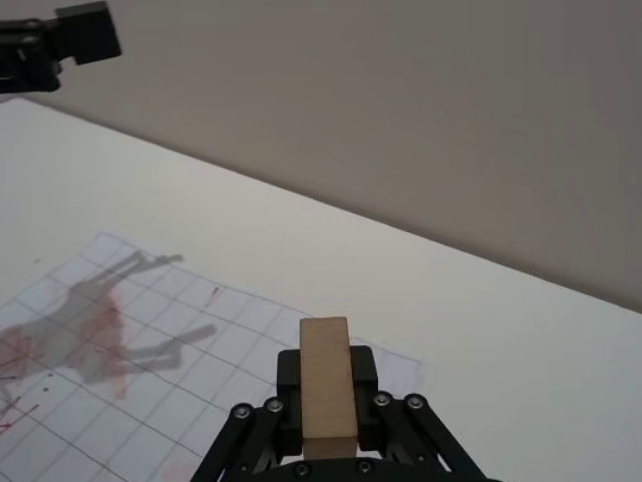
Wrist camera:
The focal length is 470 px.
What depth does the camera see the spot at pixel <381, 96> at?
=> 35.7cm
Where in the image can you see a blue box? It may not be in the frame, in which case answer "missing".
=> missing
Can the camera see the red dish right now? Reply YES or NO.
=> NO
